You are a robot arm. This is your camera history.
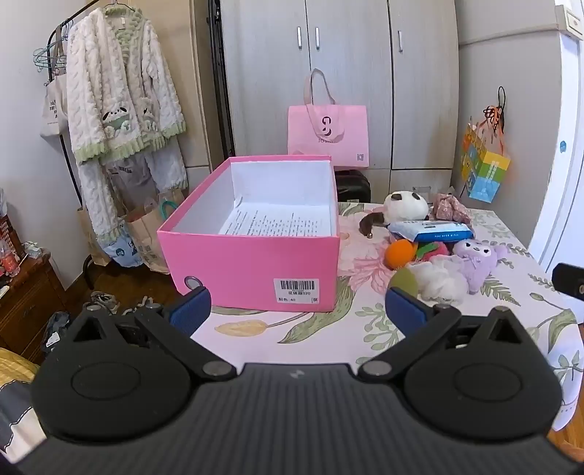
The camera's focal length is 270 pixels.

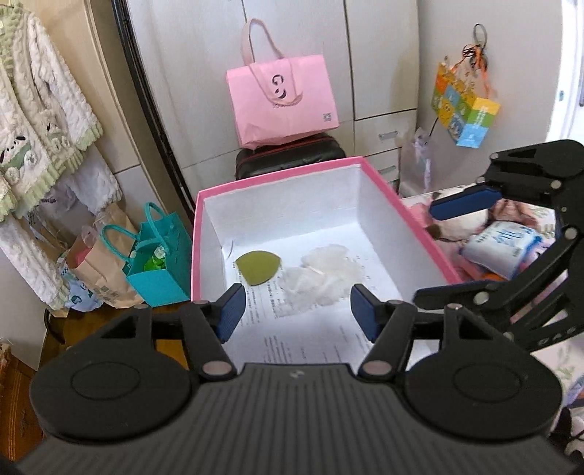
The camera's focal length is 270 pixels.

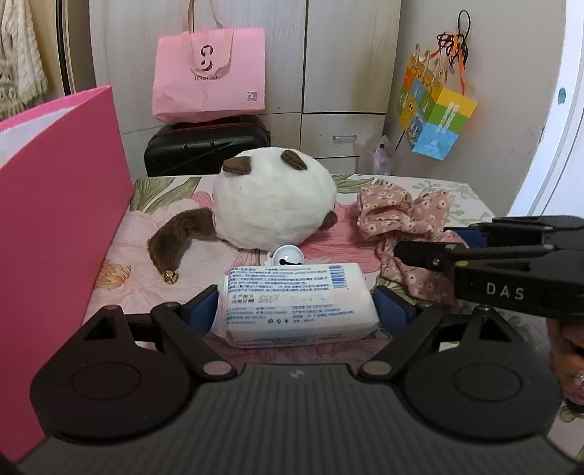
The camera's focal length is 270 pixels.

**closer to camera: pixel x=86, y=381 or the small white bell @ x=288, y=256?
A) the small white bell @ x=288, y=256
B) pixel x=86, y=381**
B) pixel x=86, y=381

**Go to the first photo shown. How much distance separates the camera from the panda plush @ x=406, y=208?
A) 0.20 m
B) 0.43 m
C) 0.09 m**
B) 0.43 m

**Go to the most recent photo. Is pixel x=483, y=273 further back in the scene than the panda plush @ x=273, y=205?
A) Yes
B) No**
B) No

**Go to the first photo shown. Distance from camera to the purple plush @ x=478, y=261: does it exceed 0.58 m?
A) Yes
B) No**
B) No

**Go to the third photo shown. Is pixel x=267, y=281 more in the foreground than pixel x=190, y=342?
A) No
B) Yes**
A) No

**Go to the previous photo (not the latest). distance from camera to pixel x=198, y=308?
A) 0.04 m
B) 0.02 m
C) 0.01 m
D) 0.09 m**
D) 0.09 m

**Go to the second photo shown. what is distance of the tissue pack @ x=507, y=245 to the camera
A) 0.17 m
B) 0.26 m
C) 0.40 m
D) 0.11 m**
B) 0.26 m

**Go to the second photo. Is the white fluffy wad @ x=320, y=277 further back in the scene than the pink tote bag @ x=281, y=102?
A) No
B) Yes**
A) No

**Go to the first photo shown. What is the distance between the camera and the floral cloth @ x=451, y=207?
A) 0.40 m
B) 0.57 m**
A) 0.40 m

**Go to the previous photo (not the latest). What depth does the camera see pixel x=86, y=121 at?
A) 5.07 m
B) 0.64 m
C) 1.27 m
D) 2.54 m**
B) 0.64 m

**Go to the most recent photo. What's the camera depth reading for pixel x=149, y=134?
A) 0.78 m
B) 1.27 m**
A) 0.78 m

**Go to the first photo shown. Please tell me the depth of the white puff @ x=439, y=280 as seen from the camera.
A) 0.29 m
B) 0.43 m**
A) 0.29 m

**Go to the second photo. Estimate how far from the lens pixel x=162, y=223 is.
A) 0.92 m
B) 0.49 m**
A) 0.92 m

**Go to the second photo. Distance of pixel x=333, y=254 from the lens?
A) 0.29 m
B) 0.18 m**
A) 0.29 m

